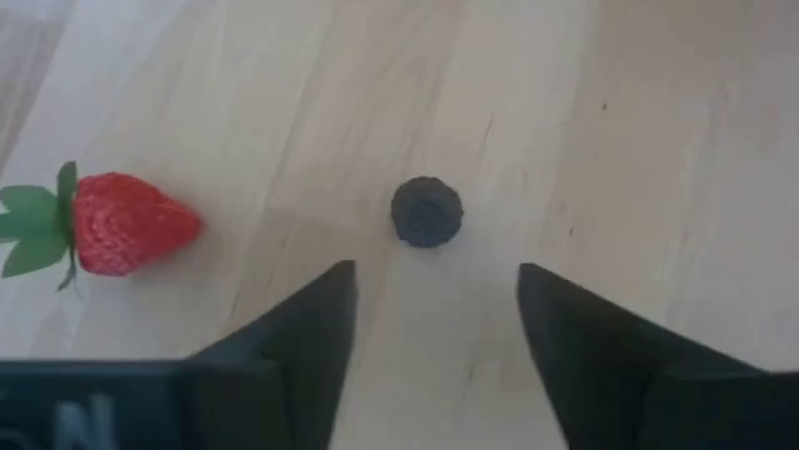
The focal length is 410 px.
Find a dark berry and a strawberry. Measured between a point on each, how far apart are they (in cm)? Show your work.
Dark berry: at (427, 211), depth ≈ 12.2 cm
Strawberry: at (117, 225), depth ≈ 11.3 cm
Offset in the image plane ≈ 8.8 cm
Depth offset = 12.2 - 11.3 = 0.9 cm
Total distance = √(offset in the image plane² + depth offset²) = √(8.8² + 0.9²) = 8.8 cm
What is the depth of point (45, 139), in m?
0.142
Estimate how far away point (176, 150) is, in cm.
14.1
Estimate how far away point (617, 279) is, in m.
0.135
